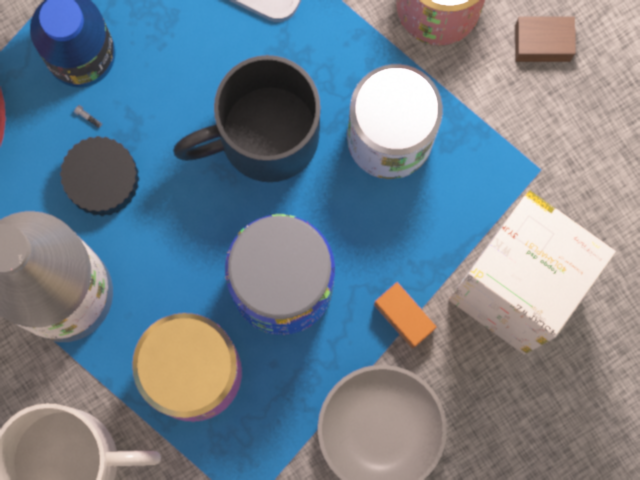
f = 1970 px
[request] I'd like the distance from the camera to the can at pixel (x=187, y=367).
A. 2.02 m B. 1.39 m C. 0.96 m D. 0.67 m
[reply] B
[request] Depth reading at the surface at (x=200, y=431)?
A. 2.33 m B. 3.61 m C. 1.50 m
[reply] C
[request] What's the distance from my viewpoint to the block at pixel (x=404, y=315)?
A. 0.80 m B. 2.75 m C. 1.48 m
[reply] C
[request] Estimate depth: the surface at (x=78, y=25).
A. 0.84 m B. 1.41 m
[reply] B
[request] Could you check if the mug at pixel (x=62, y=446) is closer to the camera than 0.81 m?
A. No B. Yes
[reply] A
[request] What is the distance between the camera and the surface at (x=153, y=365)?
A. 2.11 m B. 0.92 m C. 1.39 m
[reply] C
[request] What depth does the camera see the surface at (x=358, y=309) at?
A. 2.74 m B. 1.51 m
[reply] B
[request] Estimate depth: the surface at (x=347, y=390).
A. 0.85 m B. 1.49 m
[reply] B
